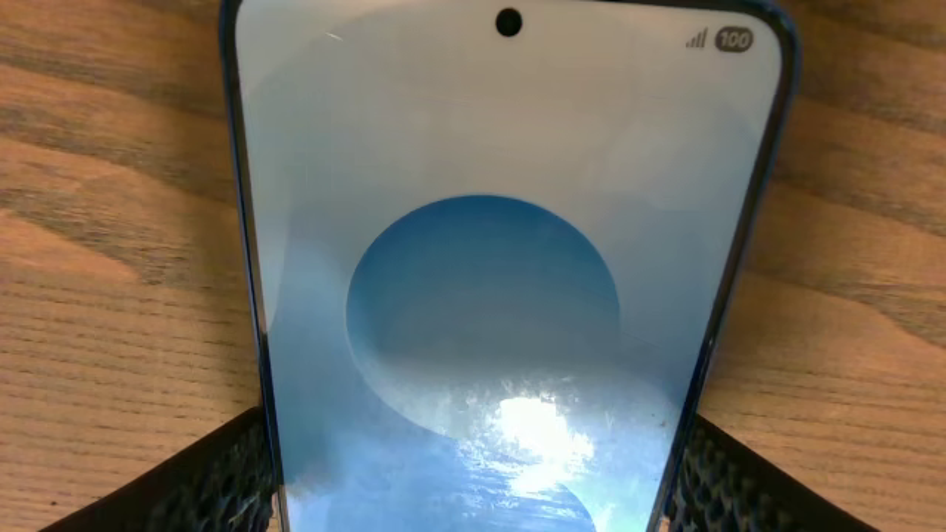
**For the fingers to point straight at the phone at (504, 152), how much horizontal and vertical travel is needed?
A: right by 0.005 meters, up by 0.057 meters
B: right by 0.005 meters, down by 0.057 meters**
A

